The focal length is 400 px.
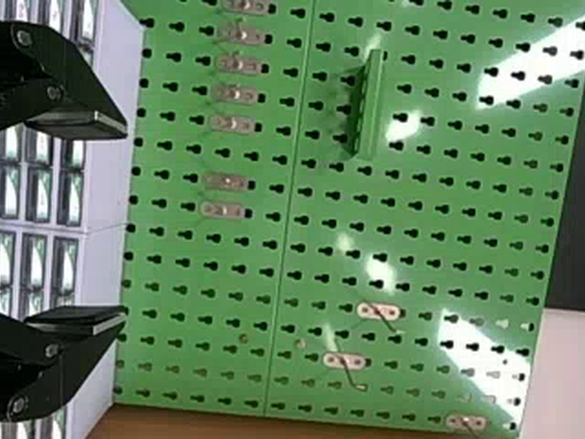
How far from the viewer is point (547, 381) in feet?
2.80

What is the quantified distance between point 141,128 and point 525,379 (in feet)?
3.12

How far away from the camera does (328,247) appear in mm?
821

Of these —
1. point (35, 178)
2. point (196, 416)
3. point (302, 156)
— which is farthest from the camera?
point (196, 416)

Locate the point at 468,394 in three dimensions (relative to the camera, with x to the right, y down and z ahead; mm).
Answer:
(380, 377, 839)

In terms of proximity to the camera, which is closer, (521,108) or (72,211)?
(72,211)

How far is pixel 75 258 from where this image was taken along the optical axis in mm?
601

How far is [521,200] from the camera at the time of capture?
2.622ft

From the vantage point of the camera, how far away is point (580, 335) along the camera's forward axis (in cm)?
85.7

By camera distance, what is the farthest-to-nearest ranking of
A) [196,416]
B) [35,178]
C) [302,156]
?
[196,416]
[302,156]
[35,178]

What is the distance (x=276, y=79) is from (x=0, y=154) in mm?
474

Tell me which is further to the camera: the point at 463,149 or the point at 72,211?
the point at 463,149

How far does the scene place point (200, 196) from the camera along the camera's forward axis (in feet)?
2.56

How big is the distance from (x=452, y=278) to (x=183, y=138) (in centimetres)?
61.2

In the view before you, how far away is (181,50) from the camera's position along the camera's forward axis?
75.4 cm

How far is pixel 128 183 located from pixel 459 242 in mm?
669

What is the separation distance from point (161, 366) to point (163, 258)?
227 mm

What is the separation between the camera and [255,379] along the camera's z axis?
82.1 cm

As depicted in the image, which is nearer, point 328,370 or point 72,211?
point 72,211

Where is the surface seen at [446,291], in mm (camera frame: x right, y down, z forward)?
(320, 150, 814)

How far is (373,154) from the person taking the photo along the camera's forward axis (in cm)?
71.9

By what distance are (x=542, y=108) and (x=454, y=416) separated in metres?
0.67

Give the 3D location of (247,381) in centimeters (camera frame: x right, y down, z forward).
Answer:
(-9.3, 33.8, 81.8)
